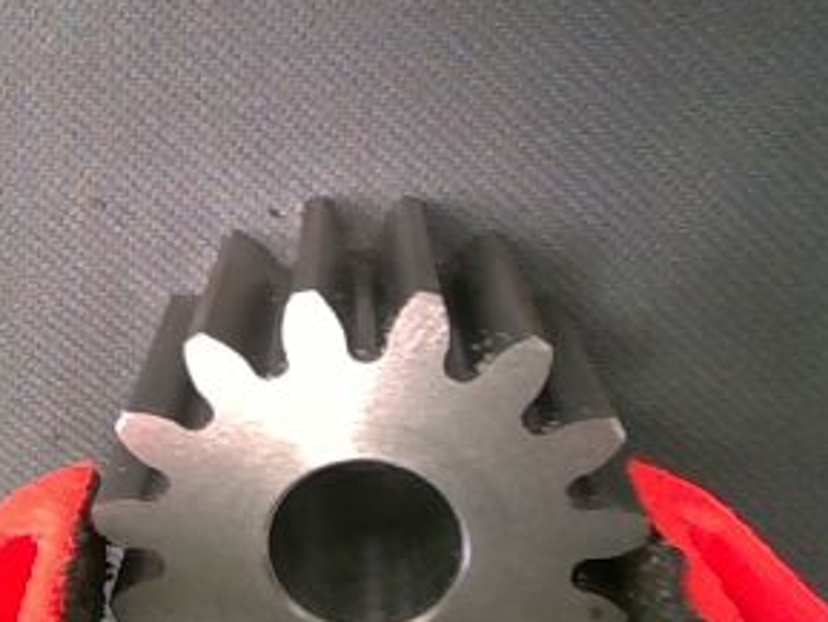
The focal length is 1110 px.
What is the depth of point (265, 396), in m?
0.078
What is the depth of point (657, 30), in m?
0.094
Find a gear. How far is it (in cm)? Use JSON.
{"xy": [362, 523], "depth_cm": 9.3}
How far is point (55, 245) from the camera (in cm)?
10.4
